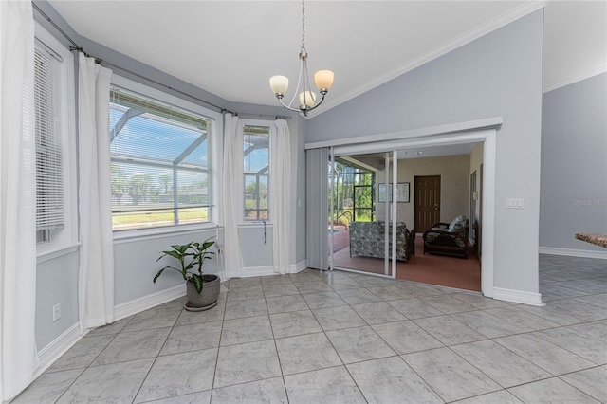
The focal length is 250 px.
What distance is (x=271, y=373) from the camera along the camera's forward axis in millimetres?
1786

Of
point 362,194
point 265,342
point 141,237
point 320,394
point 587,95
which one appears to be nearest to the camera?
point 320,394

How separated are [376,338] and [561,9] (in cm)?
485

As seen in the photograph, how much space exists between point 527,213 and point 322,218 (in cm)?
271

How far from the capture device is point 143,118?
2.91 m

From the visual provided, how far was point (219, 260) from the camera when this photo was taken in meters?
3.73

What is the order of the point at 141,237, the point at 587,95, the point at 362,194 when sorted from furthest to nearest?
the point at 587,95
the point at 362,194
the point at 141,237

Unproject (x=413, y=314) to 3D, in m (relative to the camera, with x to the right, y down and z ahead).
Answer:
(1.21, 1.23, 2.69)

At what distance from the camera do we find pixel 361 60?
3.34 metres

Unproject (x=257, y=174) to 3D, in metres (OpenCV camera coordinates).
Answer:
(-0.76, -0.46, 4.07)

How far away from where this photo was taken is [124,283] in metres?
2.65

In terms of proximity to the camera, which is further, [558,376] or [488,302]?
[488,302]

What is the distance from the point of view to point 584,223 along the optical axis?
503 cm

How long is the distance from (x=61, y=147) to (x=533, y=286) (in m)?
5.13

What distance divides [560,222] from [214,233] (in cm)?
702

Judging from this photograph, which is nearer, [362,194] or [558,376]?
[558,376]

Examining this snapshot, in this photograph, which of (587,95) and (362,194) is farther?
(587,95)

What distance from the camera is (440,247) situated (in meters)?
5.23

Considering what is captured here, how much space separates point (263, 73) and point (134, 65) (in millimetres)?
1451

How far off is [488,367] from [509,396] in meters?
0.28

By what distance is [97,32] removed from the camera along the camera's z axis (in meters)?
2.30

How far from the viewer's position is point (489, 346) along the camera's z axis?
2088 mm

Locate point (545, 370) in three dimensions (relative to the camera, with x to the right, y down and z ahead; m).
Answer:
(1.77, 1.23, 1.80)
